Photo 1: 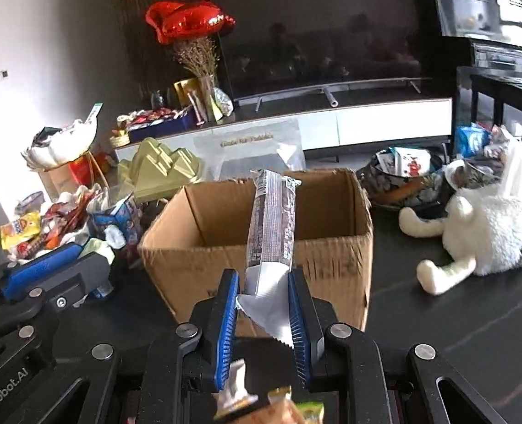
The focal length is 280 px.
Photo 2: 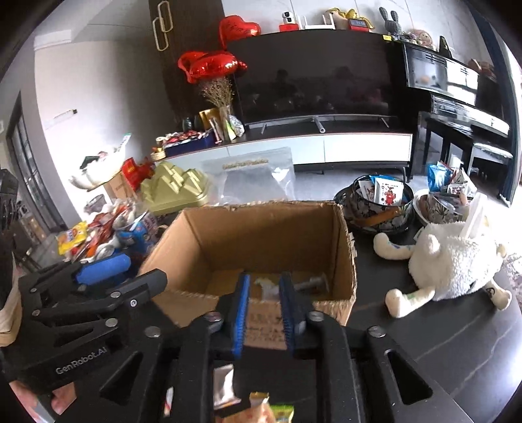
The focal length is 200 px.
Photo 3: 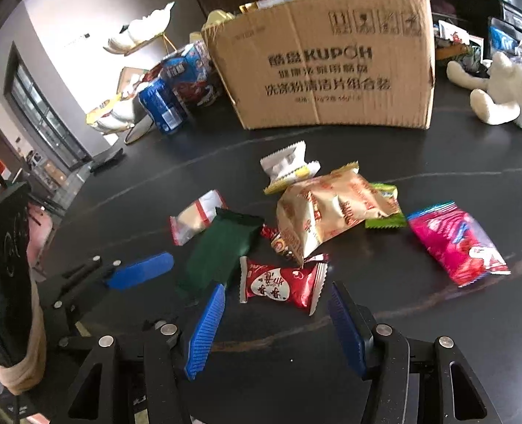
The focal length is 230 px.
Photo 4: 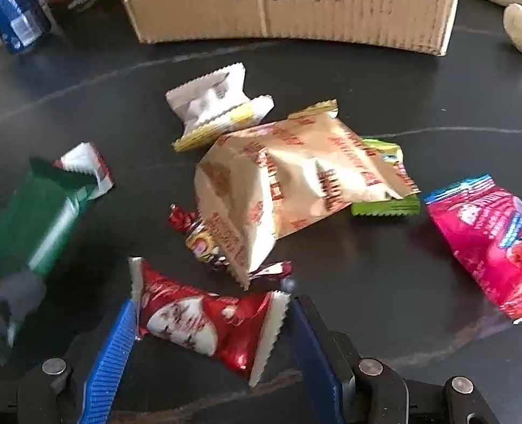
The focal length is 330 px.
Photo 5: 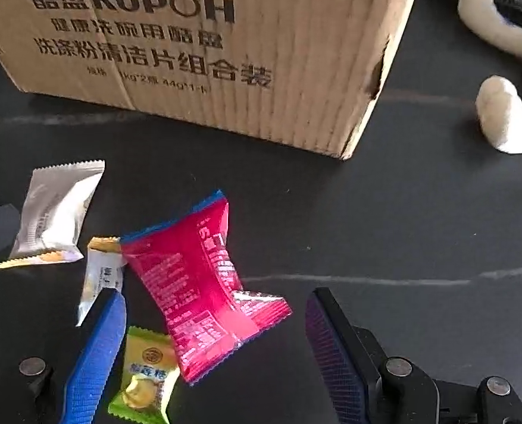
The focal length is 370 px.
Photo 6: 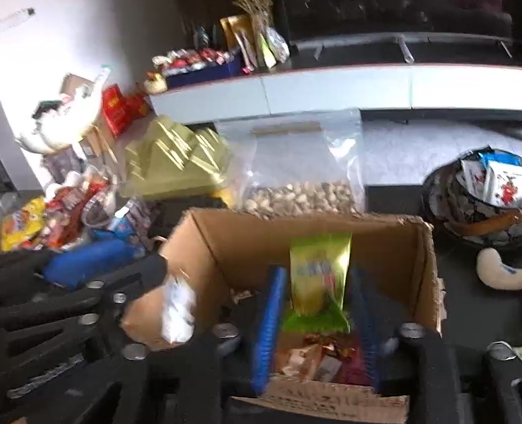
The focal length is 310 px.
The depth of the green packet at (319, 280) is 0.12 meters.
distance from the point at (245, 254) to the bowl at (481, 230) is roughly 0.29 meters
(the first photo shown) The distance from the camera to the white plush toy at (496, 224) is 0.27 meters.
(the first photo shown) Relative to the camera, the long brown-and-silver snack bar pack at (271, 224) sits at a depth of 0.14 meters.
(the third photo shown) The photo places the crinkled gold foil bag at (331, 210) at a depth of 0.13 meters.
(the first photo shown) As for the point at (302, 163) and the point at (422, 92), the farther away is the point at (422, 92).
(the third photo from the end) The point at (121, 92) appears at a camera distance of 0.21 meters.
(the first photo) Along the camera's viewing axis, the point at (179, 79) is 1.60 meters out.
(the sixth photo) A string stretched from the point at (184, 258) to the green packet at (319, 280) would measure 0.22 meters.
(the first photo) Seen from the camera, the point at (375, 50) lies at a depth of 1.34 meters.
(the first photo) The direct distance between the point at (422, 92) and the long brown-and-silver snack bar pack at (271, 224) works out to 1.61 meters.
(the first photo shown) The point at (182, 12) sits 1.11 meters from the camera.
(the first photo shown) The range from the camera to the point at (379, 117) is 1.28 meters.
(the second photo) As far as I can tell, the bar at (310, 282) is 0.31 meters from the camera.
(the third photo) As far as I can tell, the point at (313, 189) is 0.14 meters from the camera.
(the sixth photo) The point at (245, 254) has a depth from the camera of 0.33 meters.
